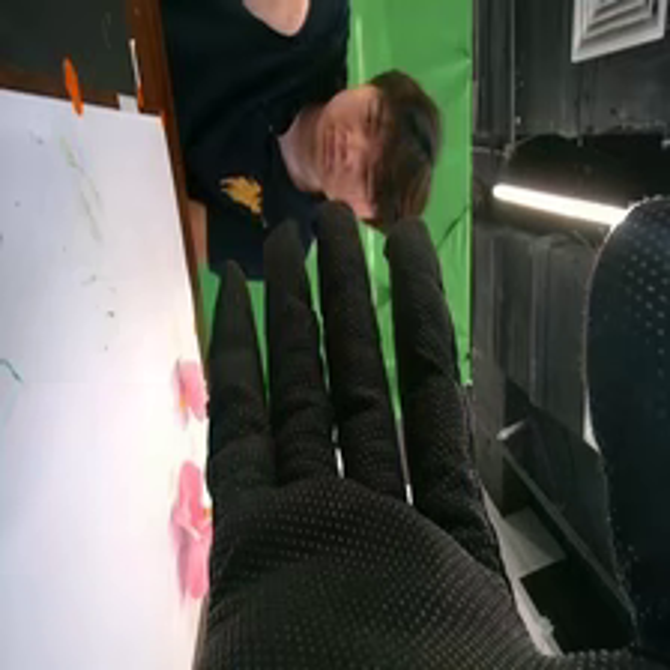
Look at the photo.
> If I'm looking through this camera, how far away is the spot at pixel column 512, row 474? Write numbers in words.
Ten feet
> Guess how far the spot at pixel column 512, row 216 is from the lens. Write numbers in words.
Eight feet
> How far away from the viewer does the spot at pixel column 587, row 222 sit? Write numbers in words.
Six feet
